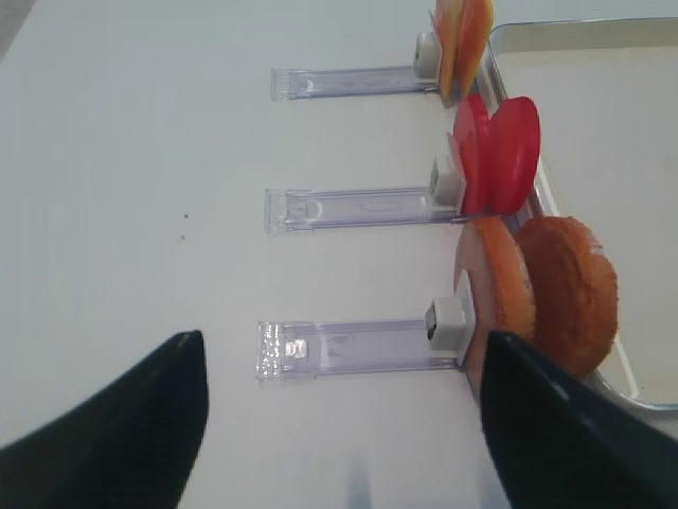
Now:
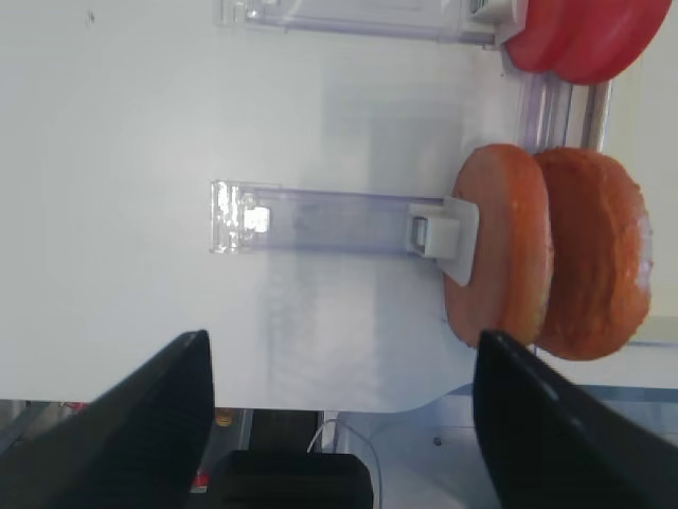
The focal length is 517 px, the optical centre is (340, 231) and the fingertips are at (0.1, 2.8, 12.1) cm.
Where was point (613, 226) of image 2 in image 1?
[574, 250]
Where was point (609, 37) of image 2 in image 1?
[514, 175]
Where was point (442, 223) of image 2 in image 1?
[446, 301]
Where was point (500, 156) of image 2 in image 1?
[476, 227]
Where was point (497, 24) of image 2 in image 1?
[455, 203]
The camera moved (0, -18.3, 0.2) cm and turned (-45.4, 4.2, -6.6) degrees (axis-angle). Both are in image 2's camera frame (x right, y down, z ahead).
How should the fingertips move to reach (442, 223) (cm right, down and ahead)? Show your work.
Same point in image 1: (446, 301)
Lens distortion: small
Without the rotation = (446, 301) rotated by (45.4, -4.2, 6.6) degrees = (443, -151)
Shift in y = -151 - 223 = -374 px
Pixels from centre = -151 - 231 = -382 px
Depth = (focal length * move down - pixels from centre * move ahead) / shift = (517 * (-18.3) - (-382) * 0.2) / (-374) = (-9461.1 - (-76.4)) / (-374) = -9384.7 / (-374) = 25.1 cm
Right of the camera = (x - centre x) * depth / focal length = (442 - 340) * 25.1 / 517 = 5.0 cm
Down from the camera = (y - centre y) * depth / focal length = (223 - 231) * 25.1 / 517 = -0.4 cm
From the fingertips = (right, down, depth) - fingertips = (5.0, -0.4, 25.1) - (0.1, 2.8, 12.1) = (4.9, -3.2, 13.0) cm
Between the fingers? no
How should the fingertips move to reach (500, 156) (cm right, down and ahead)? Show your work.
Same point in image 1: (476, 227)
Lens distortion: small
Without the rotation = (476, 227) rotated by (45.4, -4.2, 6.6) degrees = (511, -269)
Shift in y = -269 - 156 = -425 px
Pixels from centre = -269 - 231 = -500 px
Depth = (focal length * move down - pixels from centre * move ahead) / shift = (517 * (-18.3) - (-500) * 0.2) / (-425) = (-9461.1 - (-100)) / (-425) = -9361.1 / (-425) = 22.0 cm
Right of the camera = (x - centre x) * depth / focal length = (500 - 340) * 22.0 / 517 = 6.8 cm
Down from the camera = (y - centre y) * depth / focal length = (156 - 231) * 22.0 / 517 = -3.2 cm
From the fingertips = (right, down, depth) - fingertips = (6.8, -3.2, 22.0) - (0.1, 2.8, 12.1) = (6.7, -6.0, 9.9) cm
Between the fingers? no
